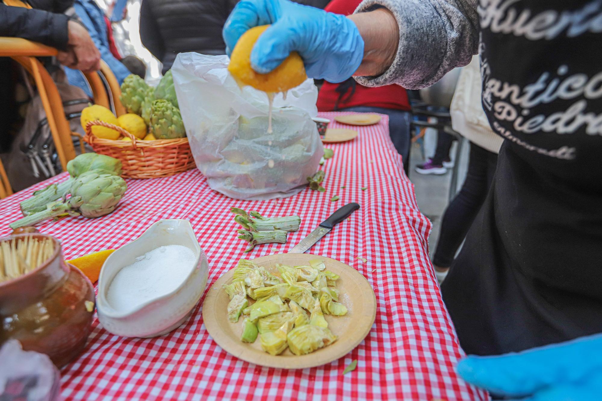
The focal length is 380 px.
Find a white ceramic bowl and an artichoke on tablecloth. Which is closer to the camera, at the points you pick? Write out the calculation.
White ceramic bowl: pixel (160, 306), depth ≈ 42.0 cm
Artichoke on tablecloth: pixel (82, 198), depth ≈ 67.7 cm
Comparison: 42.0 < 67.7
Closer: white ceramic bowl
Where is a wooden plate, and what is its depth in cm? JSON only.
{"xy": [336, 324], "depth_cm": 46.3}
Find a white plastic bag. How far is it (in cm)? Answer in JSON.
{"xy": [246, 131], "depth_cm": 76.2}
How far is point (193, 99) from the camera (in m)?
0.77
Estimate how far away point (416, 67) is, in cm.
58.4
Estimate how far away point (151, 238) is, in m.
0.52
